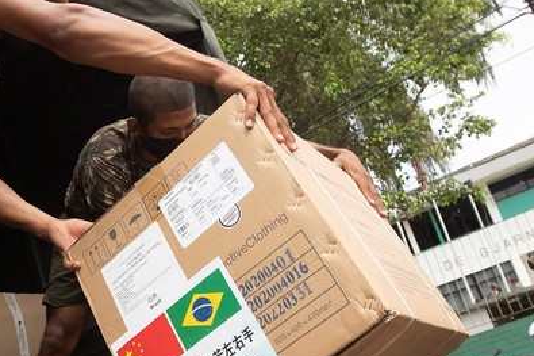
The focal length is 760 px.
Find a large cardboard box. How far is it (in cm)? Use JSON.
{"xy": [256, 286], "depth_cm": 100.6}
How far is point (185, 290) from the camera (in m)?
1.061
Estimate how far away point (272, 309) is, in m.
0.988
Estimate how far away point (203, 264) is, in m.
1.052
